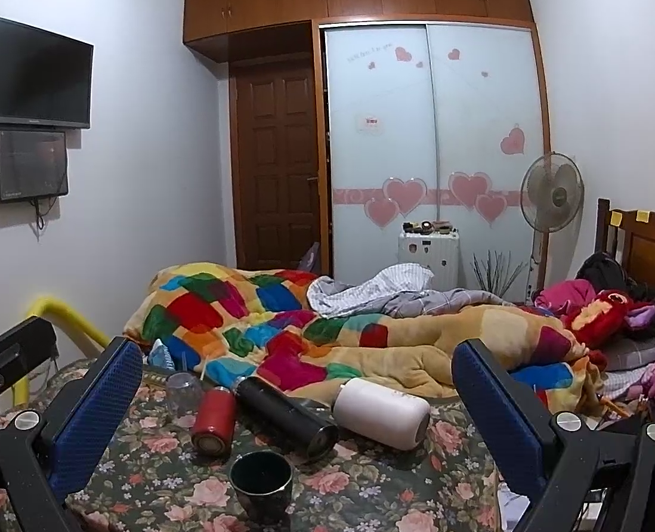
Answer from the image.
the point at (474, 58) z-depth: 78.3 inches
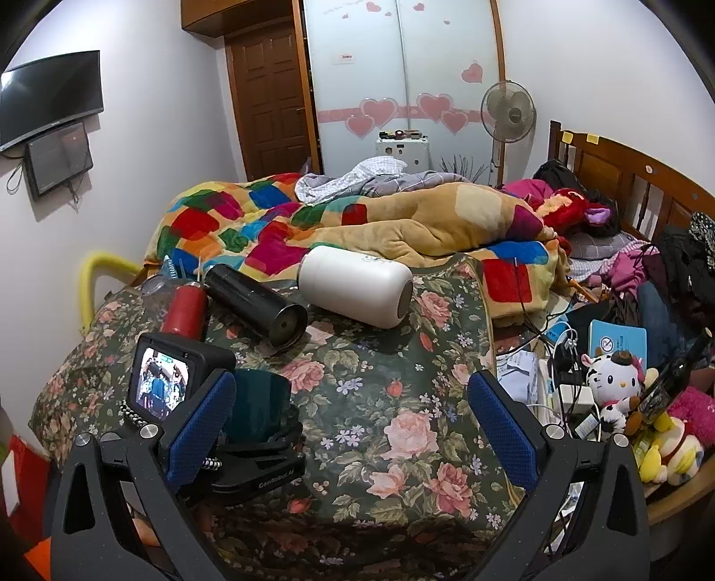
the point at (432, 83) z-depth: 60.0 inches
